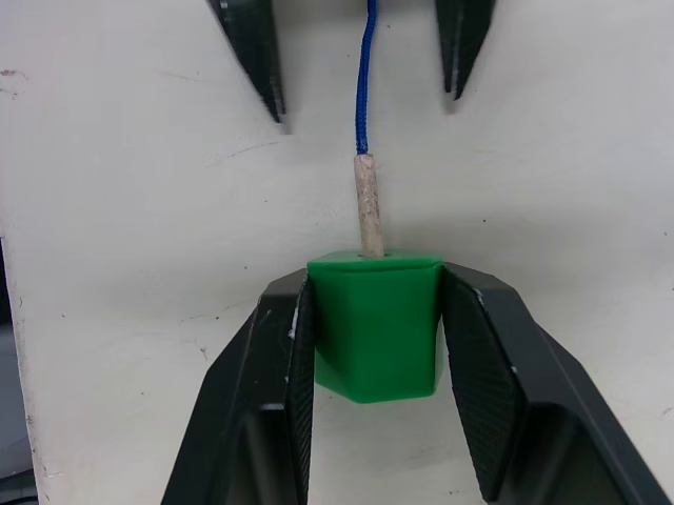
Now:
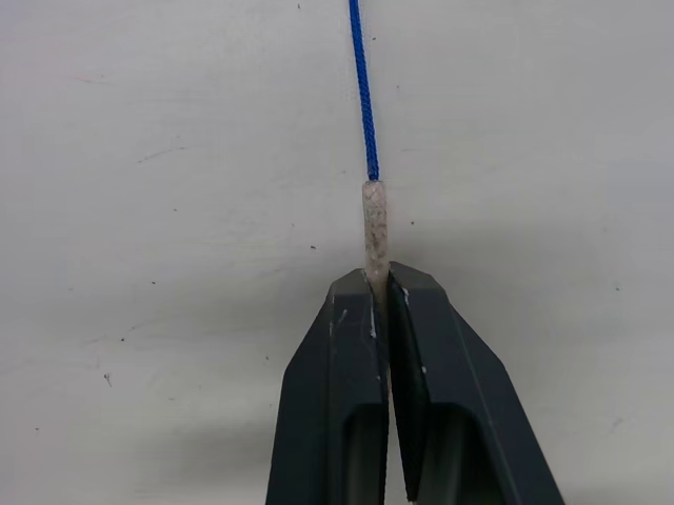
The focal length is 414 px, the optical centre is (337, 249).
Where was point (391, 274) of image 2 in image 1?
on the gripper
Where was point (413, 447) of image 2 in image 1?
on the gripper
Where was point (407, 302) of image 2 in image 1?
on the gripper
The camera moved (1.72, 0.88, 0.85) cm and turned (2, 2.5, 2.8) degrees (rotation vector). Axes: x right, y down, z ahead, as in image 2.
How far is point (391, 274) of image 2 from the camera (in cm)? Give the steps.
In image 1: it moves with the camera, so can't triangulate
Depth by eye ≈ 9.3 cm
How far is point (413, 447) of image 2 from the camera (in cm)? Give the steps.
In image 1: it moves with the camera, so can't triangulate
Depth by eye ≈ 6.8 cm
